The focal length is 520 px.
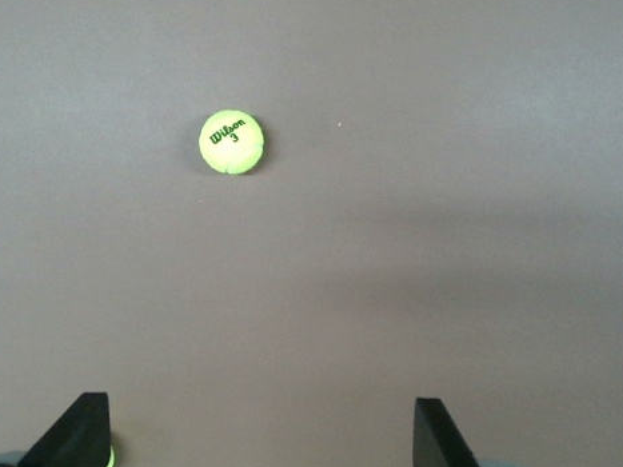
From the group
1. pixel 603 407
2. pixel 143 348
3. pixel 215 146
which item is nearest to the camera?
pixel 215 146

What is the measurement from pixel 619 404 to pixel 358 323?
1.160 feet

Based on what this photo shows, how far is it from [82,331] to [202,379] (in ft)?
0.512

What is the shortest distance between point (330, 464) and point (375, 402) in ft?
0.332

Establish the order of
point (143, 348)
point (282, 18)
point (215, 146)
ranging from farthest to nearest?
point (143, 348) > point (282, 18) > point (215, 146)

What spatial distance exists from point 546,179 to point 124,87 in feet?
1.641

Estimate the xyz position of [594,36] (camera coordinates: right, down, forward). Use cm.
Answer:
(32.3, -22.5, 59.5)

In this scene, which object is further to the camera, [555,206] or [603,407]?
[603,407]

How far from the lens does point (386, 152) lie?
60.2 centimetres

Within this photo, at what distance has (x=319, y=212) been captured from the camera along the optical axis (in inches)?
23.96

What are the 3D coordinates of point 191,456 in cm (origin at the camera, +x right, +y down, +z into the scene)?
(-15.2, 28.2, 64.6)

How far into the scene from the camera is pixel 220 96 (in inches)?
22.94

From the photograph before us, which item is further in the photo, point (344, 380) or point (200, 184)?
point (344, 380)

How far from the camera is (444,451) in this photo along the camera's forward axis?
120 millimetres

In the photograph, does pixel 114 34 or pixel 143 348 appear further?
pixel 143 348

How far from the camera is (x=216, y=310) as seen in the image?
0.619 m

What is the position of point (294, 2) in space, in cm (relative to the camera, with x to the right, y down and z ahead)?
(-2.0, -25.8, 57.2)

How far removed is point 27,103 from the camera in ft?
1.876

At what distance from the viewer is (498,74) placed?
1.954ft

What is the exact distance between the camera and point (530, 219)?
0.623 meters

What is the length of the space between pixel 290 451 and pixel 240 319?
18.4 cm

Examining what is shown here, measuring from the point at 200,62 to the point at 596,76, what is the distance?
45.5cm

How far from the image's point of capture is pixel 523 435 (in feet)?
2.179
